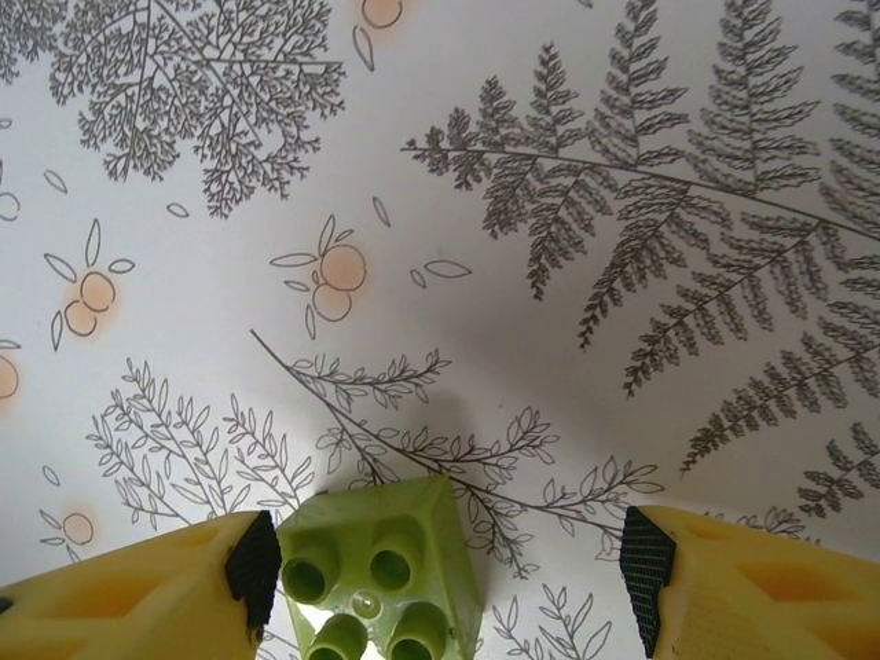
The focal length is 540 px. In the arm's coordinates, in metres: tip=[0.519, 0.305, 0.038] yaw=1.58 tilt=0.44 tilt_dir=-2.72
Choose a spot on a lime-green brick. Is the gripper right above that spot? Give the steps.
Lime-green brick: pixel (377, 574)
Where the gripper would land: (454, 524)
Offset right in the picture ≈ -0.013 m
Offset up in the picture ≈ -0.007 m
Picture right, in the arm's axes = (cos(yaw), sin(yaw)) = (cos(1.58), sin(1.58)) = (-0.009, 1.000)
Picture up, in the arm's axes = (-sin(yaw), cos(yaw)) = (-1.000, -0.009)
Move = offset right × picture right + offset up × picture up = -0.013 × (-0.009, 1.000) + (-0.007) × (-1.000, -0.009) = (0.007, -0.013) m
New position = tip + move = (0.519, 0.305) + (0.007, -0.013) = (0.526, 0.292) m
Length of the move = √(0.007² + (-0.013)²) = 0.015 m
Lined up (within 0.02 m)? 0.015 < 0.02, so yes
